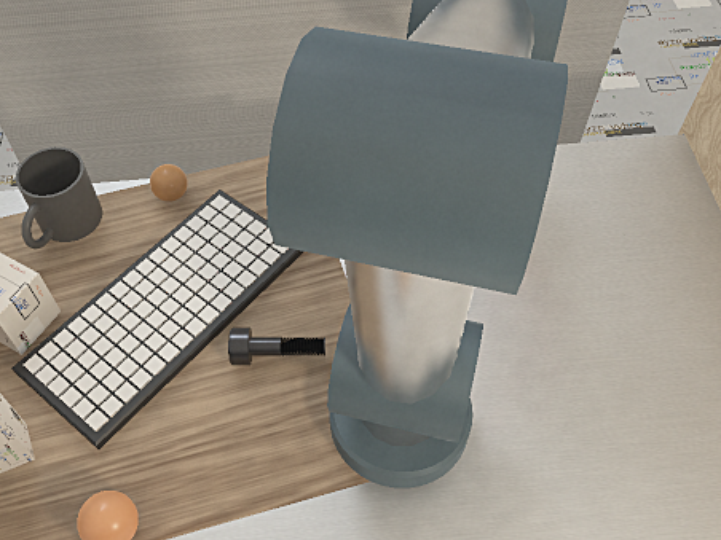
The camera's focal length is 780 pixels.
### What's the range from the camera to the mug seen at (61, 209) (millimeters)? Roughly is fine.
~824 mm

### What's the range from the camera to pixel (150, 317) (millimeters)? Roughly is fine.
~793 mm

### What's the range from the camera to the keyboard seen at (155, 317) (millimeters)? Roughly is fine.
~793 mm

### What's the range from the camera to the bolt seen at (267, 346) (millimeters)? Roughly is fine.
~763 mm

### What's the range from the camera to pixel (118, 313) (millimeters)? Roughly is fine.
~795 mm

